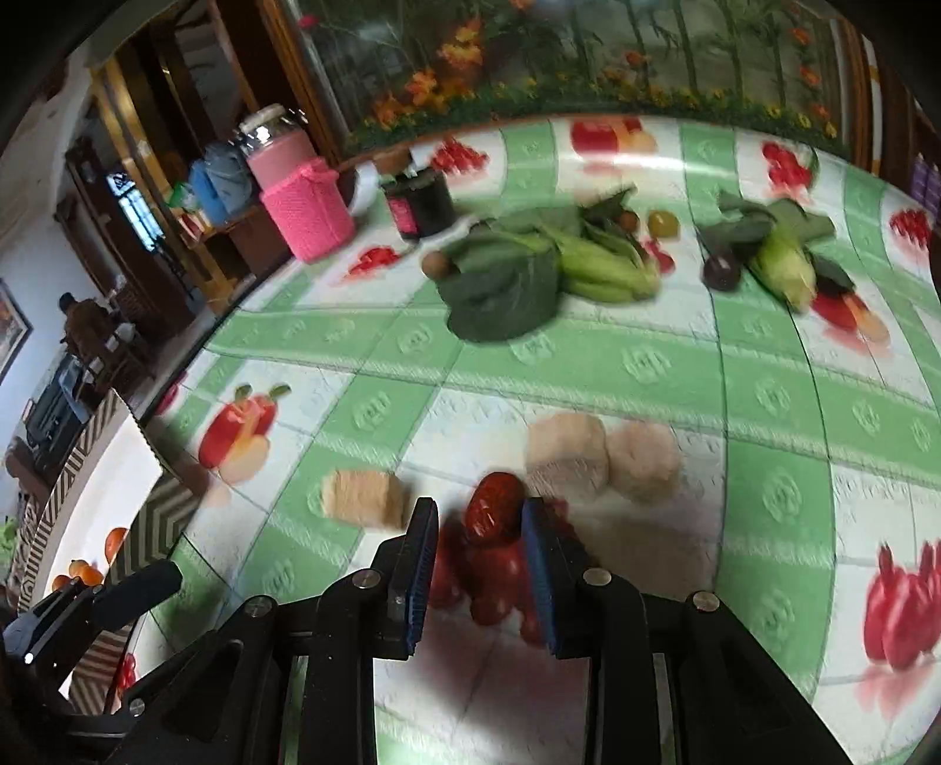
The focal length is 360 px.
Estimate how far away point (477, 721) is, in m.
0.088
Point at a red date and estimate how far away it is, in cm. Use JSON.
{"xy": [493, 516], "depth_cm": 11.9}
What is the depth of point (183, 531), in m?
0.167
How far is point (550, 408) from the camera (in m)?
0.156
